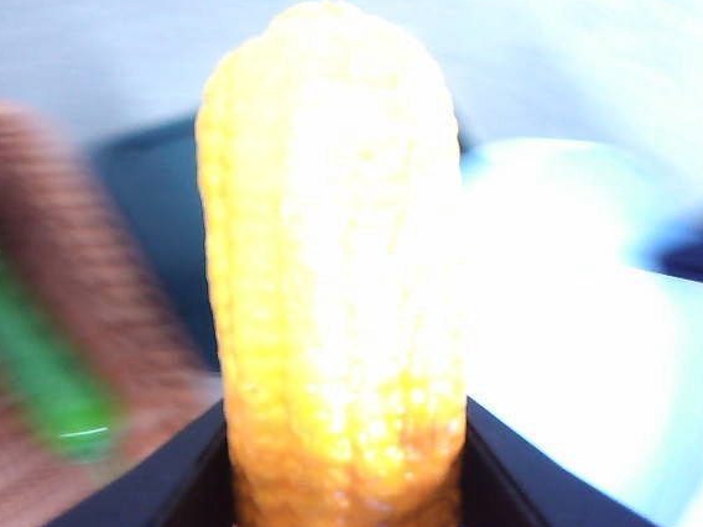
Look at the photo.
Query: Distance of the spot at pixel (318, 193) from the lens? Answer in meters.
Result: Maybe 0.080 m.
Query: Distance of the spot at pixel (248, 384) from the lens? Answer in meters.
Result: Maybe 0.085 m.
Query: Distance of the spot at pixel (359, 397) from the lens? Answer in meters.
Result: Maybe 0.081 m.
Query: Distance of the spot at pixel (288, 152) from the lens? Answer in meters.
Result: Maybe 0.081 m.
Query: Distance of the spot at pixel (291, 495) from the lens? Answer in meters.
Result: Maybe 0.083 m.
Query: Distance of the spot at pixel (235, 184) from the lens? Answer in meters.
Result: Maybe 0.084 m.
